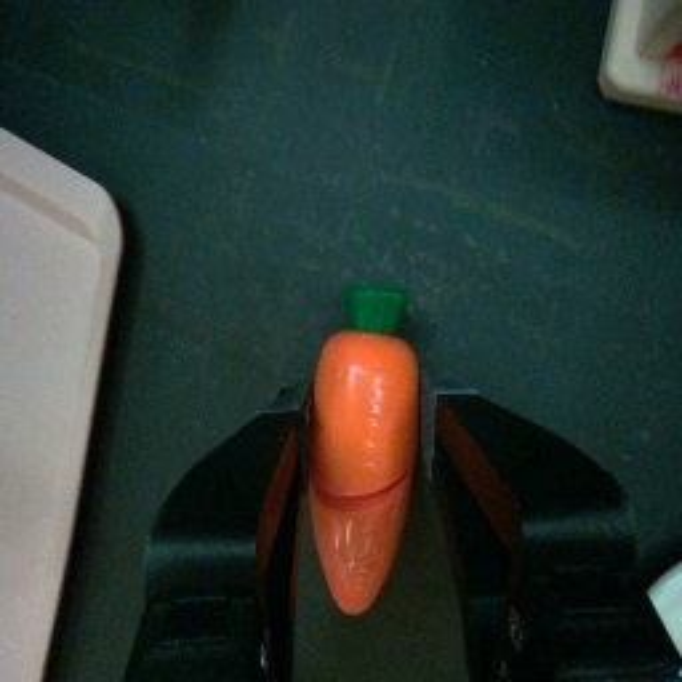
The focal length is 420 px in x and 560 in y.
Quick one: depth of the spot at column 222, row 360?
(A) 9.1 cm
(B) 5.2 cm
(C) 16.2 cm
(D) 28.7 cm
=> (C)
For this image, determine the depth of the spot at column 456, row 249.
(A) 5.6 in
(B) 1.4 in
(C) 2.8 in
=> (A)
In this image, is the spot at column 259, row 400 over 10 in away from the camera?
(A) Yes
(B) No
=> (B)
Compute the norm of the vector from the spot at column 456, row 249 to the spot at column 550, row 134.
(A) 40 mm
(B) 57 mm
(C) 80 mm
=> (A)
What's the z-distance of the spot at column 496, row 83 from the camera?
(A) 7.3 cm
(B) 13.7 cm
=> (B)
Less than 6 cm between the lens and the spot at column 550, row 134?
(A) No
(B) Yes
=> (A)
